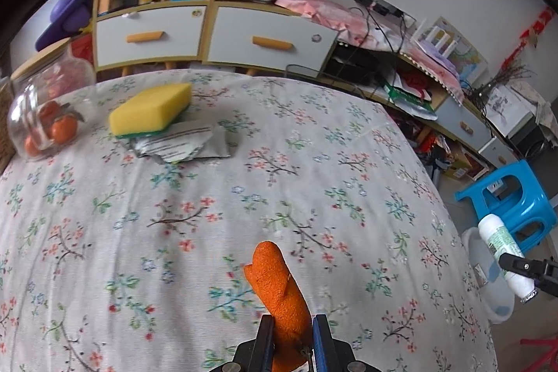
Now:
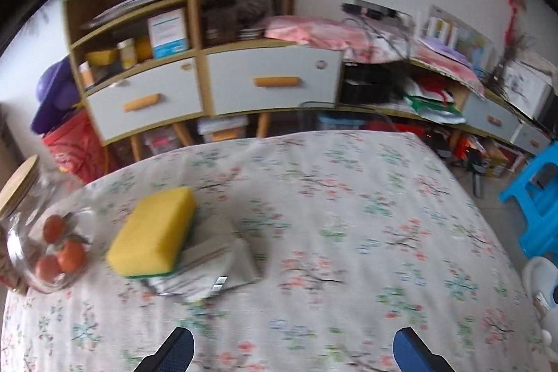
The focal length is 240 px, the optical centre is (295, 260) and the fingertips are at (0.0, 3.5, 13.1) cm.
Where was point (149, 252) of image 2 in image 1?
[152, 109]
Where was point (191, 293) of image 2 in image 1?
[170, 156]
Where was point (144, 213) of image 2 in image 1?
[150, 92]
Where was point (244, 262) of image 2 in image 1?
[221, 141]
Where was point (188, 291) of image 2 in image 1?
[168, 154]
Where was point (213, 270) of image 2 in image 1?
[194, 140]
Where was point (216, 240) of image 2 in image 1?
[202, 121]
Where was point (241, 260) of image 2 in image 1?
[219, 140]
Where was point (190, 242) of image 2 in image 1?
[179, 120]
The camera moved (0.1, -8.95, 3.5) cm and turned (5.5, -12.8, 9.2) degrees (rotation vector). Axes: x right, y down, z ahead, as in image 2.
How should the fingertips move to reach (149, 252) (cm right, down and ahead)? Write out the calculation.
Same point in image 1: (152, 109)
Lens distortion: too large to triangulate
Depth ≈ 14.8 cm
Right of the camera ≈ -10.4 cm
Down from the camera ≈ -0.6 cm
From the fingertips = (right, down, depth) - fingertips = (-10.4, -0.6, 14.8) - (0.0, 3.5, 13.1) = (-10.4, -4.1, 1.7) cm
If I closed now, would that point be between the fingertips? no
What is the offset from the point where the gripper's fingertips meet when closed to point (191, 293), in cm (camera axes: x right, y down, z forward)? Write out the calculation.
Same point in image 1: (170, 156)
Lens distortion: too large to triangulate
Depth ≈ 18.1 cm
Right of the camera ≈ -8.5 cm
Down from the camera ≈ 2.7 cm
From the fingertips = (right, down, depth) - fingertips = (-8.5, 2.7, 18.1) - (0.0, 3.5, 13.1) = (-8.5, -0.8, 5.0) cm
If I closed now, would that point be between the fingertips? no
